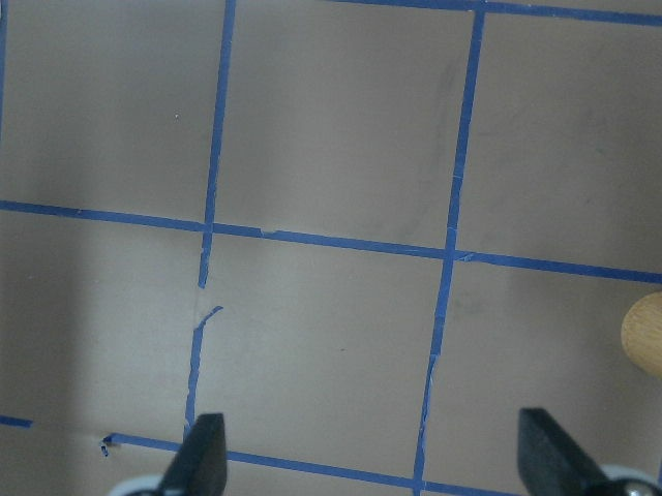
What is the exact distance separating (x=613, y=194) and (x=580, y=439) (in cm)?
24.1

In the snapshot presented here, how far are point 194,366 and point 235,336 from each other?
0.05m

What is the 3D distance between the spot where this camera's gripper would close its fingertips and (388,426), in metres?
0.35

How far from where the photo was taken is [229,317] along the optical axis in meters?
0.49

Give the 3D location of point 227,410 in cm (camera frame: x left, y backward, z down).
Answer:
(11.1, -50.2, 17.0)

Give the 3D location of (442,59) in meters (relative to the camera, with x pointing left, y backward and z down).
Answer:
(-0.104, -0.458, -0.180)

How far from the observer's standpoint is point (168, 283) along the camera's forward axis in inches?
19.63

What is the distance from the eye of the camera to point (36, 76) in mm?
496

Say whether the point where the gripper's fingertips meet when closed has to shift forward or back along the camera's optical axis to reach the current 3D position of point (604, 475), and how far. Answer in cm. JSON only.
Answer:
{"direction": "back", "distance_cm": 4.8}

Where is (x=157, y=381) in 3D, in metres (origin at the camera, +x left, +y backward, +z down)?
(0.185, -0.507, 0.141)

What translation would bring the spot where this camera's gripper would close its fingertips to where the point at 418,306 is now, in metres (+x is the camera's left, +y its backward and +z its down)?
(-0.073, -0.317, 0.000)

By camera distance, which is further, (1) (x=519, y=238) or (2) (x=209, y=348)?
(2) (x=209, y=348)

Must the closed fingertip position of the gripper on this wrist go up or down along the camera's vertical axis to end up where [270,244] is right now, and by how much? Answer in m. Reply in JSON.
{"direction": "up", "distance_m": 0.061}

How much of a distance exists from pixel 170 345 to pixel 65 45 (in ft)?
1.07

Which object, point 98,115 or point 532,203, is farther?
point 98,115

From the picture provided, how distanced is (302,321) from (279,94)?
22.8 centimetres

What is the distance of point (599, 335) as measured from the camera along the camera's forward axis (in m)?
0.46

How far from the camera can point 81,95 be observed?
0.49 m

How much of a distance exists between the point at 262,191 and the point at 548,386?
34.2cm

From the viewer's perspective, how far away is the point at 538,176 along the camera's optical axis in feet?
1.50

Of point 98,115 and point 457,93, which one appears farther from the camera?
point 98,115

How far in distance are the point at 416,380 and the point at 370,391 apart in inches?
1.85

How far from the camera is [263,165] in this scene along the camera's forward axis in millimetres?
481

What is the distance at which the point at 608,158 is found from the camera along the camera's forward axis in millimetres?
452

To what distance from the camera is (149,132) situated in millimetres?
489
